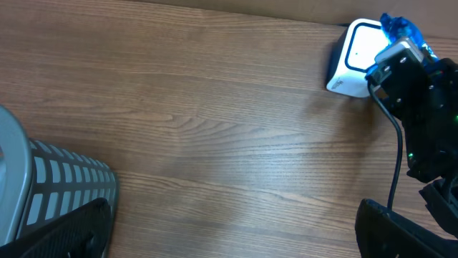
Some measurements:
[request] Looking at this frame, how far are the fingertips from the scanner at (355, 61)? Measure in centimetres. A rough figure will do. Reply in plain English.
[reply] 43 cm.
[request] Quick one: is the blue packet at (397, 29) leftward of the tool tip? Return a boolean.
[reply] false
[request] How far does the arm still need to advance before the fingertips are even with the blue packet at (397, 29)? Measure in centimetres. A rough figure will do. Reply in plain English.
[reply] 28 cm or so.
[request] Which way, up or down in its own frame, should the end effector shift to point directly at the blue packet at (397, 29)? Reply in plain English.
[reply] Shift up.
